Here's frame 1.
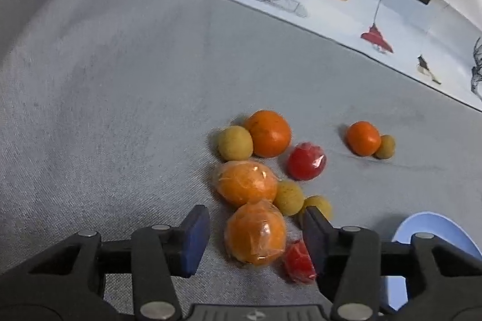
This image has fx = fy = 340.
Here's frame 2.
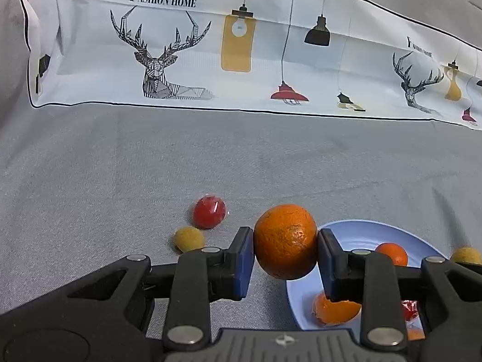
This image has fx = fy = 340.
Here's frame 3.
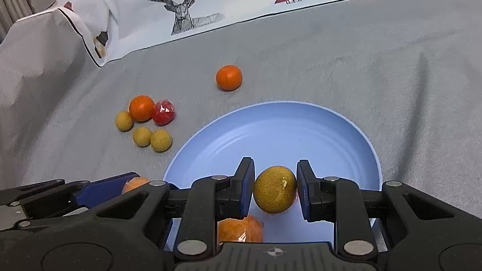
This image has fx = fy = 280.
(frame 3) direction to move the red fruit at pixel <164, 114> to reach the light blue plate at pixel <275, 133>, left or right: right
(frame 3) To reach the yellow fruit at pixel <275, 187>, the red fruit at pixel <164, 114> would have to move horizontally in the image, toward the right.
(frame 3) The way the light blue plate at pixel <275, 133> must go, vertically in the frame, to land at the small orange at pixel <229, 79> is up.
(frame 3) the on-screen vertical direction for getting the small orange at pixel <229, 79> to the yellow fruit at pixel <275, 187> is down
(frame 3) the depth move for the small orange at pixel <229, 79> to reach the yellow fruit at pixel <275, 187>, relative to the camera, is closer
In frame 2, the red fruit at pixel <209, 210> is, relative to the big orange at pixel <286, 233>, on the left.
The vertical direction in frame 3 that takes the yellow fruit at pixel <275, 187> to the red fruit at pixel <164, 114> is up.
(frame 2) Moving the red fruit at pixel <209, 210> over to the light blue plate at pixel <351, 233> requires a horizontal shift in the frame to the right.
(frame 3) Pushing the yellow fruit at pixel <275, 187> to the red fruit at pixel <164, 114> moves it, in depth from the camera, farther
